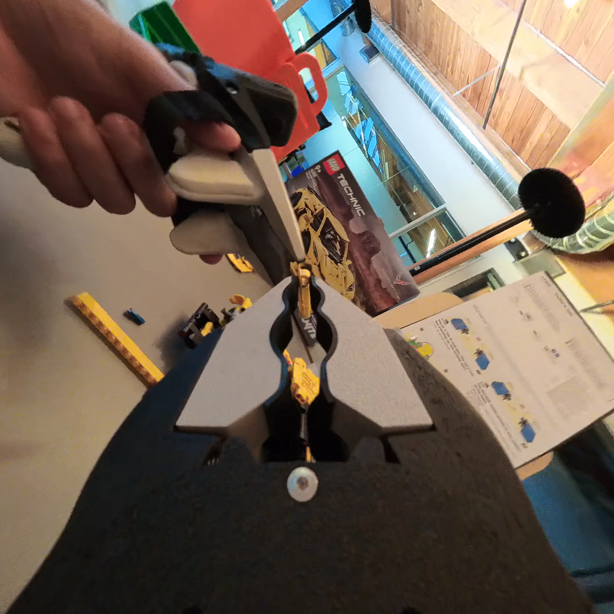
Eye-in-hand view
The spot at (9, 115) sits 0.13 meters from the camera.
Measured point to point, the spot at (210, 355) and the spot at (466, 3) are 4.83 meters apart.
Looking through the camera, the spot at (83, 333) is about 0.17 meters away.
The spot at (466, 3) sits 2.92 meters from the camera.
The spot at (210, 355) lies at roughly 0.08 meters from the camera.
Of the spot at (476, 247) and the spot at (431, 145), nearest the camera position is the spot at (476, 247).
